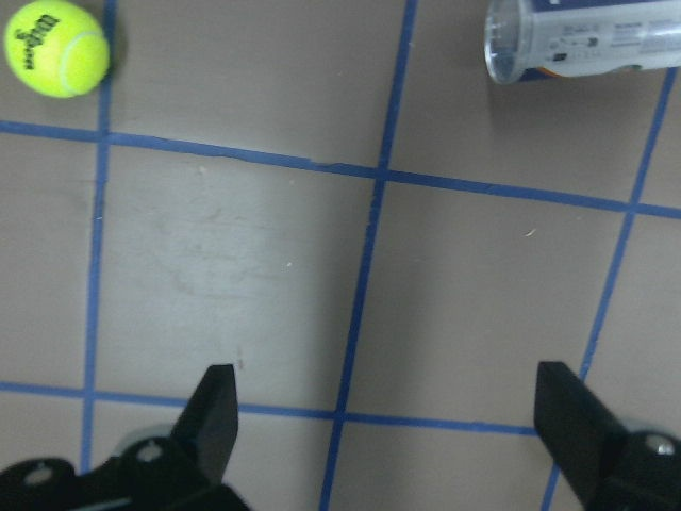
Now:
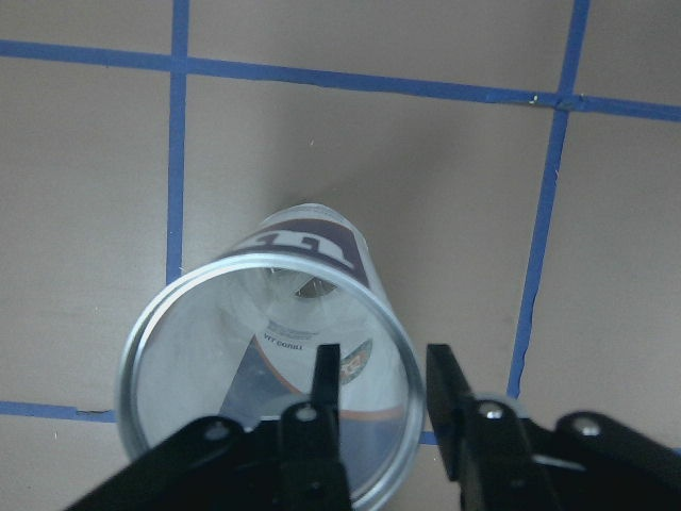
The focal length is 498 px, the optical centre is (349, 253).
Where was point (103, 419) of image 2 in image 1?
[329, 172]
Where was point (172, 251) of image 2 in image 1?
[402, 31]
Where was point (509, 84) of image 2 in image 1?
out of view
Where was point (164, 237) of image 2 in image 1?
[397, 18]
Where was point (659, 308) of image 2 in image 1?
out of view
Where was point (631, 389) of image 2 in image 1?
out of view
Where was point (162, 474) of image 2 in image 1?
on the gripper
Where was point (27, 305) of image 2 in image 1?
[282, 68]
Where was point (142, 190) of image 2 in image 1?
out of view
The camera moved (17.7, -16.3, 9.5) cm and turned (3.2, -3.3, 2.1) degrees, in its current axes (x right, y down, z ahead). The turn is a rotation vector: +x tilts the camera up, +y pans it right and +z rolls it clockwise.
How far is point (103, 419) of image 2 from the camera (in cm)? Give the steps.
Match in image 1: (329, 172)
Lens distortion: small
Corrected for the turn = (329, 172) rotated by (-3.2, 3.3, -2.1) degrees = (355, 201)
Shift in x = 355 - 103 = 252 px
Pixels from centre = 355 - 349 = 6 px
Depth = (focal length * move right - pixels from centre * move ahead) / shift = (498 * 17.7 - 6 * 9.5) / 252 = (8814.6 - 57) / 252 = 8757.6 / 252 = 34.8 cm
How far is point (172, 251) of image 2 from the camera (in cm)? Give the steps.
Match in image 1: (402, 31)
Lens distortion: small
Corrected for the turn = (402, 31) rotated by (-3.2, 3.3, -2.1) degrees = (422, 60)
Shift in x = 422 - 172 = 250 px
Pixels from centre = 422 - 349 = 73 px
Depth = (focal length * move right - pixels from centre * move ahead) / shift = (498 * 17.7 - 73 * 9.5) / 250 = (8814.6 - 693.5) / 250 = 8121.1 / 250 = 32.5 cm
